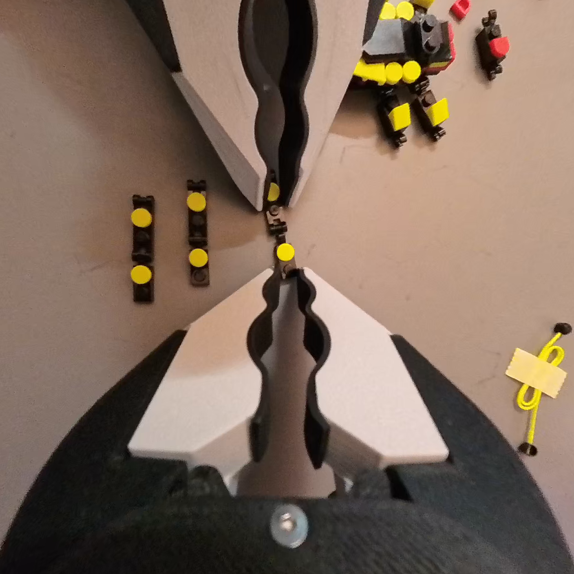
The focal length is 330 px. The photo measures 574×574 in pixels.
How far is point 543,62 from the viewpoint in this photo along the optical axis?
0.173 m

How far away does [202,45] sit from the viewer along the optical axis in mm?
95

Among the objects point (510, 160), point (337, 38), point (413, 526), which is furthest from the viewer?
point (510, 160)

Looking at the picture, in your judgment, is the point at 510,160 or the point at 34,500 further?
the point at 510,160

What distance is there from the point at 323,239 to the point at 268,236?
0.027 metres

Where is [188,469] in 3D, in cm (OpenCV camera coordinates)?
(-1.9, 3.5, 6.1)

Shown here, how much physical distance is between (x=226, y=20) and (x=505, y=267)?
0.167 metres

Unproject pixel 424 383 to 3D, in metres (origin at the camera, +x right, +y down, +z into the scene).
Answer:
(0.033, 0.023, 0.077)

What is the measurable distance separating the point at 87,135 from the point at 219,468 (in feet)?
0.486

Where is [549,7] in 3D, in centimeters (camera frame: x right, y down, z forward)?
(13.6, -14.4, 17.3)

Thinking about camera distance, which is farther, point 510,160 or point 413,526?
point 510,160

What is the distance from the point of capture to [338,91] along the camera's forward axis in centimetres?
11.9

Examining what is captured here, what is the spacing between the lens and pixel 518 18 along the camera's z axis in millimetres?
171

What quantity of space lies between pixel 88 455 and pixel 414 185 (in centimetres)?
16.7

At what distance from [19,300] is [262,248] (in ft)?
0.351

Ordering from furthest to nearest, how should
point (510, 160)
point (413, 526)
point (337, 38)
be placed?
point (510, 160) > point (337, 38) > point (413, 526)

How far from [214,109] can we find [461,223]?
131 mm

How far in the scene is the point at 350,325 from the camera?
97mm

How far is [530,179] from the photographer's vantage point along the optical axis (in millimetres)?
173

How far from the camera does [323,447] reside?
7.2cm

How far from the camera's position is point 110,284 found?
147mm

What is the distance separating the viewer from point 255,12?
0.467ft
